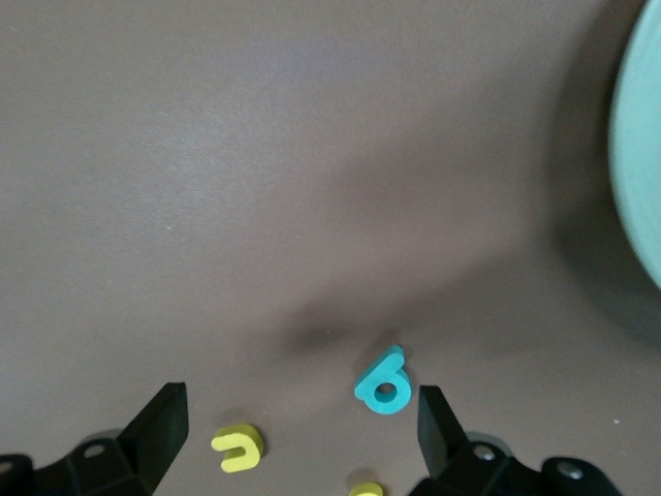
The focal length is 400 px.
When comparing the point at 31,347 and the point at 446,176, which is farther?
the point at 31,347

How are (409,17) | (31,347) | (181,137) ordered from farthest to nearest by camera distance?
(31,347), (181,137), (409,17)

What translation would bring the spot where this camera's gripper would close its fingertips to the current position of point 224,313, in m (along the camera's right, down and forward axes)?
(-0.044, -0.027, 0.039)

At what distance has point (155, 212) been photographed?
19.4 centimetres

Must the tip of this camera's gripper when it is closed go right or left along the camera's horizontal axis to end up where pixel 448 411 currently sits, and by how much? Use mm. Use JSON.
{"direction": "right", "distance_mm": 48}

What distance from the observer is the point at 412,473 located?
21.4 centimetres

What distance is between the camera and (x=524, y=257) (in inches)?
7.11

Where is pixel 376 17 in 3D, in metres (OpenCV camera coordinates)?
(0.018, -0.096, 0.164)

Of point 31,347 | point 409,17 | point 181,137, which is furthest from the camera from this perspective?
point 31,347

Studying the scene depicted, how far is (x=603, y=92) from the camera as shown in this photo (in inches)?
6.34

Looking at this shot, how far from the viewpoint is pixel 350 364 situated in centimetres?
20.3

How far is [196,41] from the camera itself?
174mm

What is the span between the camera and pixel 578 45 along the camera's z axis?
158 millimetres

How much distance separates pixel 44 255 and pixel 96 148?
0.215 ft

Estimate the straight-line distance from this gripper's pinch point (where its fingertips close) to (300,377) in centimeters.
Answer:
4.5

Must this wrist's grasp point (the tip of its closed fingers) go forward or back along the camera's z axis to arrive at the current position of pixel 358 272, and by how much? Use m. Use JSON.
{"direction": "forward", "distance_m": 0.027}

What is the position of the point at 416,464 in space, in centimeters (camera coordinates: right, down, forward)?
(4.5, 11.5, 21.3)

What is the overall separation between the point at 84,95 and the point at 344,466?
229 mm

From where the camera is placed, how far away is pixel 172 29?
0.17 metres

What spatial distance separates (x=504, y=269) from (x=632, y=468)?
12.6 centimetres

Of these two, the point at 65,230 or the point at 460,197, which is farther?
the point at 65,230

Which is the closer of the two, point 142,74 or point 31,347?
point 142,74

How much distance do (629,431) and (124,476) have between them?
0.22 m

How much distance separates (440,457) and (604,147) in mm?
141

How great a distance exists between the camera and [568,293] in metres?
0.18

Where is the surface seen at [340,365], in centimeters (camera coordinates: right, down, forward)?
(0.4, 5.9, 20.3)

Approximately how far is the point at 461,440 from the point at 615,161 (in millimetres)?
112
